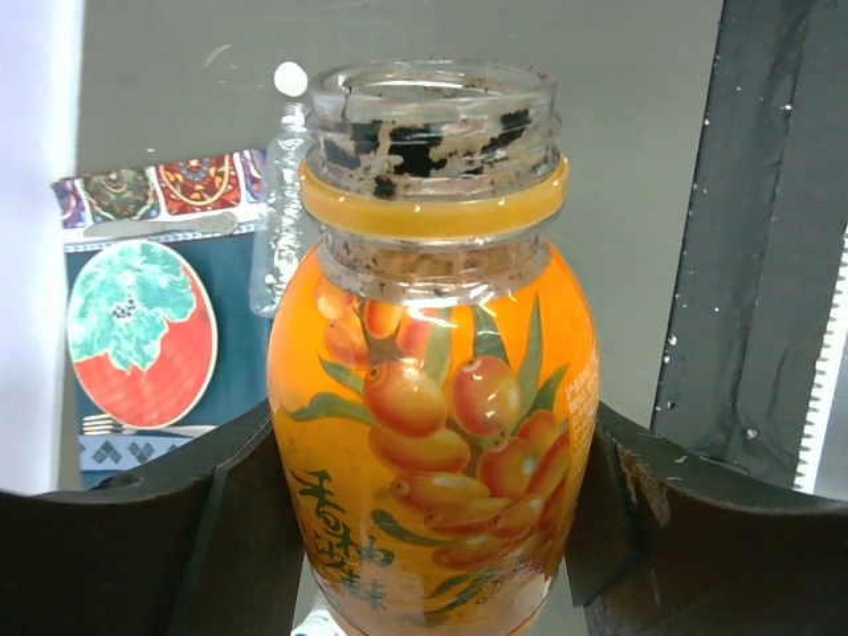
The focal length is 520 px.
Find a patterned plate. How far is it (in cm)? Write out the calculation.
Pixel: (142, 330)
Opposite edges: (141, 240), (141, 428)
Apparent size = 428 - 240 = 188 px
True size ≈ 22.0 cm
Distance = focal length * true size / apparent size = 520 * 22.0 / 188 = 60.9 cm
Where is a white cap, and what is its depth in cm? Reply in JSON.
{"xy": [289, 76], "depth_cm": 53.6}
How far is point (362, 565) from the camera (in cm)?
9.0
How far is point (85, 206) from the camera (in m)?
0.63
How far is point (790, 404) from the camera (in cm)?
41.9
